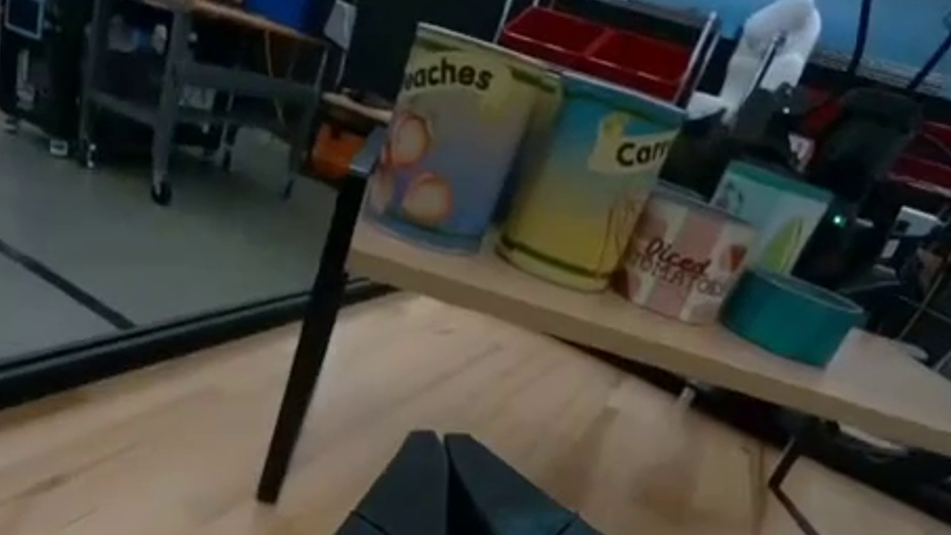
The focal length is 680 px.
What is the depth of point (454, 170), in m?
0.329
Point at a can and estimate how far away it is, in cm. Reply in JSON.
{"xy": [584, 194], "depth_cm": 33.9}
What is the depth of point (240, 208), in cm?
420.1
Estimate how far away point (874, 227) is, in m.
0.578
